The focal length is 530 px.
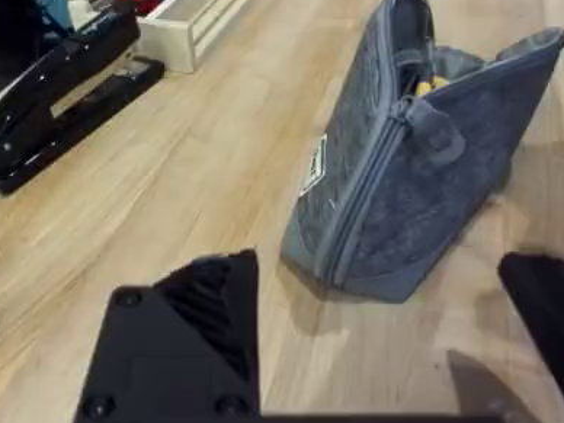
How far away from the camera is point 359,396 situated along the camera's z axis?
0.246 meters

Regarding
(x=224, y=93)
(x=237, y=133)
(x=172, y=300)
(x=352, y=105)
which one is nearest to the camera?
(x=172, y=300)

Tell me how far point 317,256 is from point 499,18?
1.332ft

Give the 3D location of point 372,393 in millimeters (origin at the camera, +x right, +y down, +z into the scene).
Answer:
(42, 85, 247)

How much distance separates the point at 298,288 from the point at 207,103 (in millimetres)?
205

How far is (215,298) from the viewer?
0.167 m

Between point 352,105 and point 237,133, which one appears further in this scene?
point 237,133

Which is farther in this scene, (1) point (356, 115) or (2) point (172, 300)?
(1) point (356, 115)

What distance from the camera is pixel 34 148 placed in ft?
1.199

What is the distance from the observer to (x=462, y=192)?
0.964 ft

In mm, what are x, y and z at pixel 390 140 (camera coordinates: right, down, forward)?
(50, -33, 252)

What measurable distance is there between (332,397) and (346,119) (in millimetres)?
143

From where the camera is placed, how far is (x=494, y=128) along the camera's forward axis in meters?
0.303

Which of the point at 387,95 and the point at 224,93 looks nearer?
the point at 387,95

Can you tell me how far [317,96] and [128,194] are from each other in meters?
0.179

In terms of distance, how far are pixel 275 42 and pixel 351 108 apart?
9.95 inches

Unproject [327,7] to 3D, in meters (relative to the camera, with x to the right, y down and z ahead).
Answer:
(0.048, -0.214, 0.572)

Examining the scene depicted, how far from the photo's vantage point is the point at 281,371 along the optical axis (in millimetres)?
255

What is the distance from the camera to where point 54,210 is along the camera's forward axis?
13.42 inches

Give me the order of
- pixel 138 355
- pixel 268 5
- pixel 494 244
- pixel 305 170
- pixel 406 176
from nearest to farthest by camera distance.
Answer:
pixel 138 355
pixel 406 176
pixel 494 244
pixel 305 170
pixel 268 5

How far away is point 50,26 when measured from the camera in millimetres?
1949

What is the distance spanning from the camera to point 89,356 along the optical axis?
0.260 m

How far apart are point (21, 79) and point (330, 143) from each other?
0.745 ft
